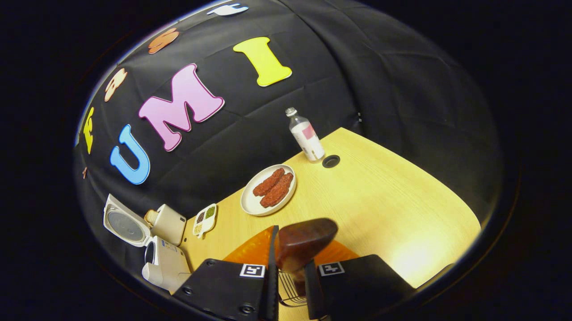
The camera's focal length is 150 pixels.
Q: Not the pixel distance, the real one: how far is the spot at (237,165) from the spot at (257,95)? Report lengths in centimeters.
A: Roughly 35.6 cm.
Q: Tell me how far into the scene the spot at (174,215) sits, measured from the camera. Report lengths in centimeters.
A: Roughly 51.5 cm.
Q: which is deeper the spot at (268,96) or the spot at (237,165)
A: The spot at (237,165).
